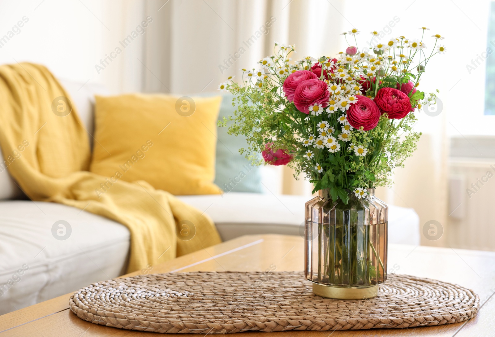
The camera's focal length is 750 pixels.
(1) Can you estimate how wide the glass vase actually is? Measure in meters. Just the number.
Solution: 0.16
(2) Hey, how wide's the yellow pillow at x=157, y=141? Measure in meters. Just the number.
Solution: 0.43
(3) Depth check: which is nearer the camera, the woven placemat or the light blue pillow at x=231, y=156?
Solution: woven placemat
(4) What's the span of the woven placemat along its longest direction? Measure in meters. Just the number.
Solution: 0.78
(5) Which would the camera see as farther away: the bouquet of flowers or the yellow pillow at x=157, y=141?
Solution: yellow pillow
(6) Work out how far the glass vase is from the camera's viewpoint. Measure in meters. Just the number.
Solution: 1.42
